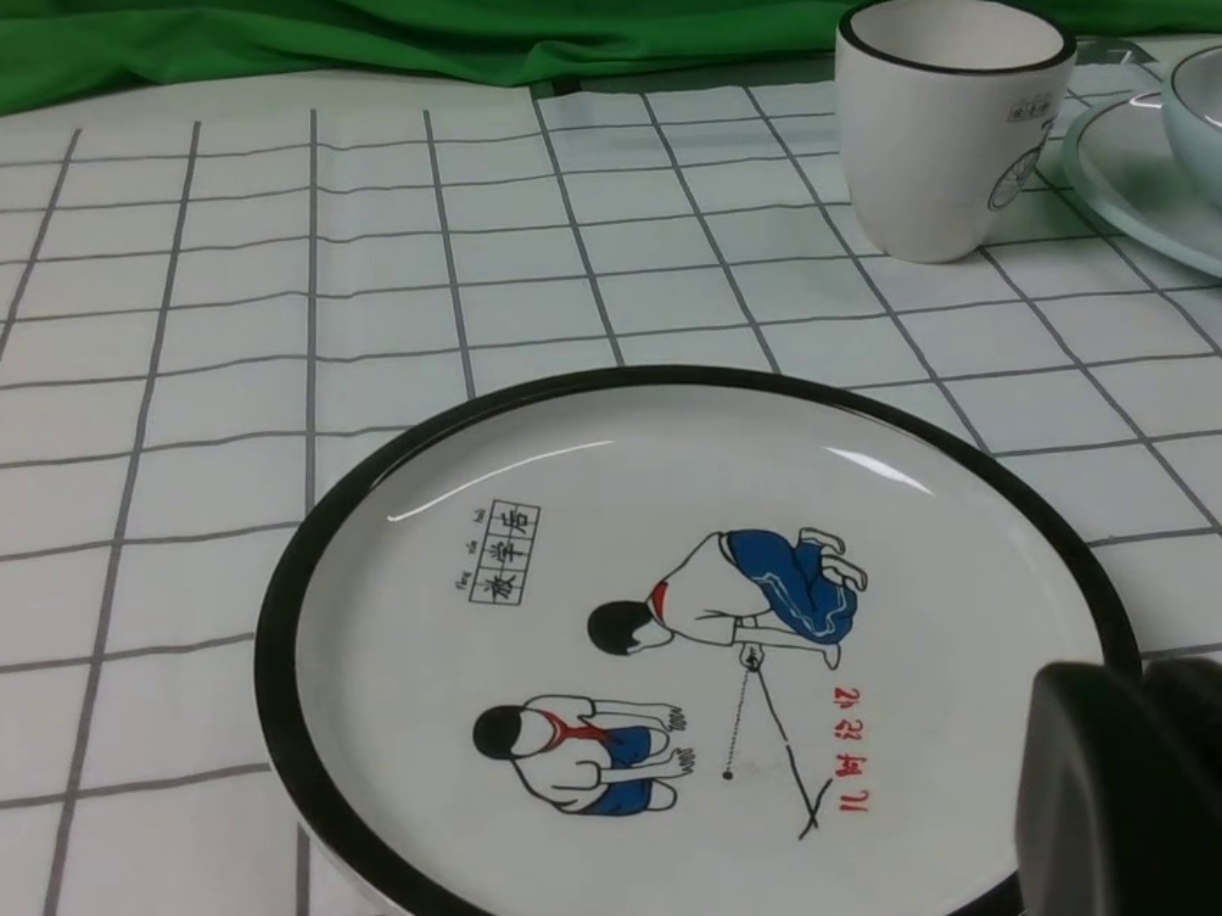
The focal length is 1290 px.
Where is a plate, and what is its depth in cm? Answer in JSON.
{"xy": [674, 605], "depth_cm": 30.8}
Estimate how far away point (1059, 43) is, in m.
0.427
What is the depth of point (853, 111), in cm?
43.2
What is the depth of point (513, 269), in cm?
44.9
